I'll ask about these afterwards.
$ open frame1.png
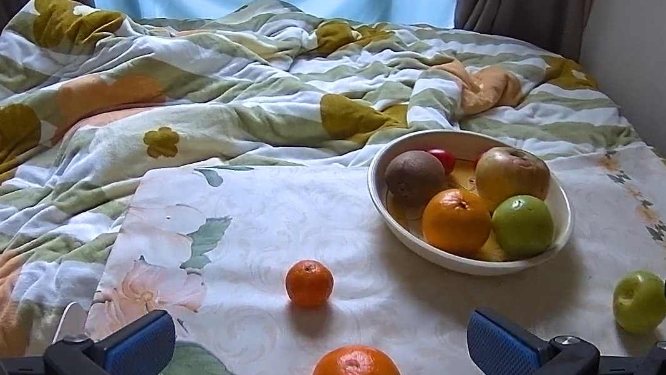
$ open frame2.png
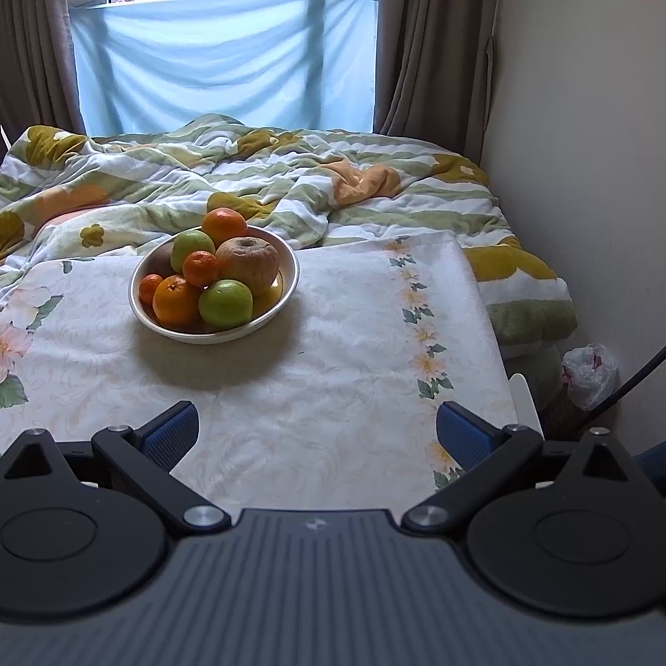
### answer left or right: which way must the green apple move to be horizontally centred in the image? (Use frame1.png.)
Left

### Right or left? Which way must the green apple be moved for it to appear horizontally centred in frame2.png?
Right

